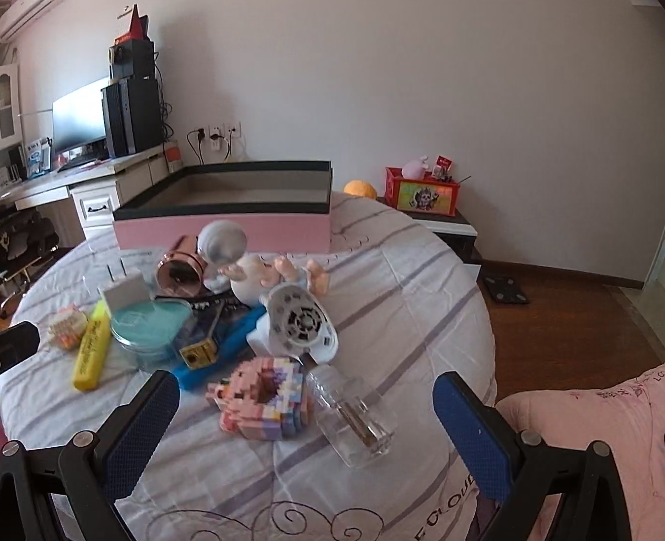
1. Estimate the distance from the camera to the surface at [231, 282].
In this image, the depth of the surface at [231, 282] is roughly 227 millimeters.
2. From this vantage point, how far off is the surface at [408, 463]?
The camera is separated from the surface at [408, 463] by 141 millimeters.
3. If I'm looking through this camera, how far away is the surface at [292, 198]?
The surface at [292, 198] lies at roughly 495 millimeters from the camera.
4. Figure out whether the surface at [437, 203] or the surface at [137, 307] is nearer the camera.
Of the surface at [137, 307] and the surface at [437, 203], the one in front from the camera's view is the surface at [137, 307].
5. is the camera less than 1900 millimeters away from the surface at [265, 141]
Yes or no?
Yes
